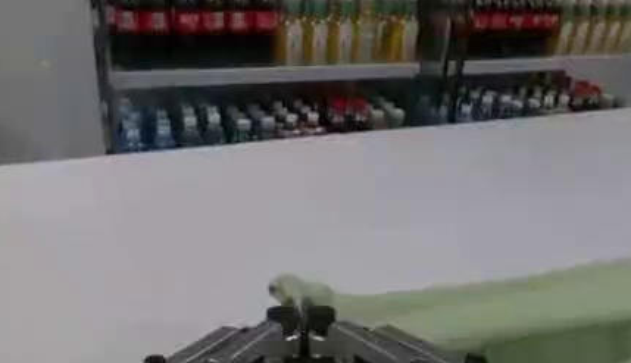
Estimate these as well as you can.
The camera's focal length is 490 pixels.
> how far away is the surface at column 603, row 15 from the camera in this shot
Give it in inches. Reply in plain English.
About 69.0 inches from the camera.
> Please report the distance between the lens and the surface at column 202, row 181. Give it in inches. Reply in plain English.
It's about 18.7 inches away.
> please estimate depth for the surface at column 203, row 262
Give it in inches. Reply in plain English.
It's roughly 13.8 inches from the lens.
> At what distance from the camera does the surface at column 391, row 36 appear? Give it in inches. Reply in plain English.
Somewhere near 57.1 inches.
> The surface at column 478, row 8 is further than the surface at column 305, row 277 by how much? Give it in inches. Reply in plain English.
Just about 46.9 inches.
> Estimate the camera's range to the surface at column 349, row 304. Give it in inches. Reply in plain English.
12.3 inches, roughly.
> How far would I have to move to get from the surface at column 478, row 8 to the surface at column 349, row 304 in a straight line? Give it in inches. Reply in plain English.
Estimated: 56.8 inches.
